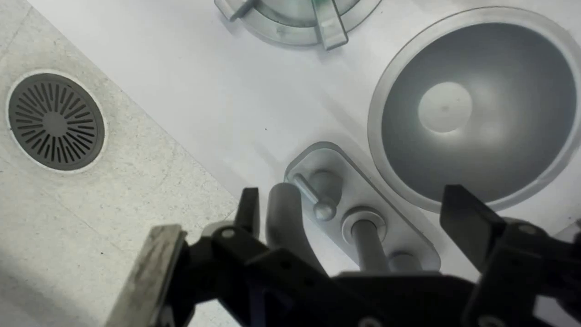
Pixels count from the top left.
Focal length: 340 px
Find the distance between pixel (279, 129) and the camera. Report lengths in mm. 294 millimetres.
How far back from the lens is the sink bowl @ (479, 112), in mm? 297 millimetres.
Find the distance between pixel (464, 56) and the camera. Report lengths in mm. 276 millimetres.
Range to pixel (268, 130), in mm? 295 millimetres.
